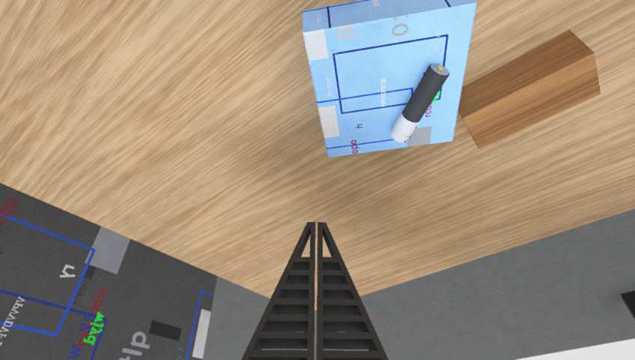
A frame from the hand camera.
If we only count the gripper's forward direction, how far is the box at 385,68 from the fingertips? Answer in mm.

The axial distance from the jaws to the box at 385,68 is 70mm.

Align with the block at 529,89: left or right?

In the photo, the block at 529,89 is found to the right of the gripper.

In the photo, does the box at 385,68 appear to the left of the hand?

no

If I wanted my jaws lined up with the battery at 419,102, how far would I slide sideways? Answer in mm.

With respect to the gripper tips, the lateral displacement of the battery at 419,102 is 51mm right.

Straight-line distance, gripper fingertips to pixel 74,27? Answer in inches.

The straight-line distance between the gripper tips and pixel 74,27 is 6in.

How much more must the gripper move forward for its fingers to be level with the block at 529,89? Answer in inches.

The along-axis distance from the fingertips to the block at 529,89 works out to 3in.

